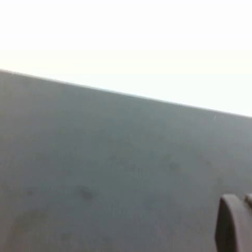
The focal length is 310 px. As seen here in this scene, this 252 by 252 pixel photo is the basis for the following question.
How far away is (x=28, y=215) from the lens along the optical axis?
0.244 m

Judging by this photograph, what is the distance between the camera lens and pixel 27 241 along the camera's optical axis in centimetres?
22.6

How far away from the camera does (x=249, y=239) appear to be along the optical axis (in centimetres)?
8.5

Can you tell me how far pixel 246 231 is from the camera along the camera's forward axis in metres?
0.089

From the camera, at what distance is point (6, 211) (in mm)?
244

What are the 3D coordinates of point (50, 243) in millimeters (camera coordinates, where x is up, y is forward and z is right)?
(-86, 228, -55)

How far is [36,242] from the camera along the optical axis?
22.7 centimetres

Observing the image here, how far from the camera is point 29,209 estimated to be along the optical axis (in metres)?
0.249

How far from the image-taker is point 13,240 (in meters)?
0.224

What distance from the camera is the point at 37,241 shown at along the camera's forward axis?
8.94 inches
